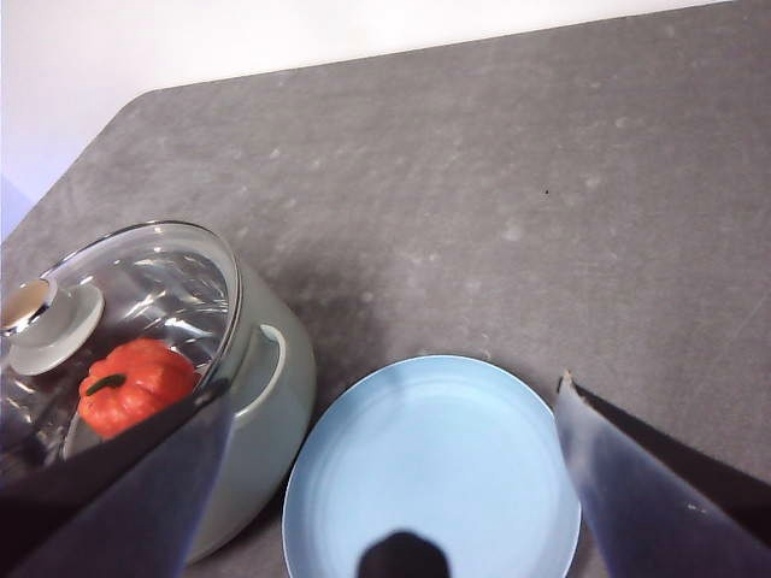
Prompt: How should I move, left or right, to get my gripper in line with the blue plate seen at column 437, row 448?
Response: right

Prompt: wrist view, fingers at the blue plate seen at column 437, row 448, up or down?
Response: down

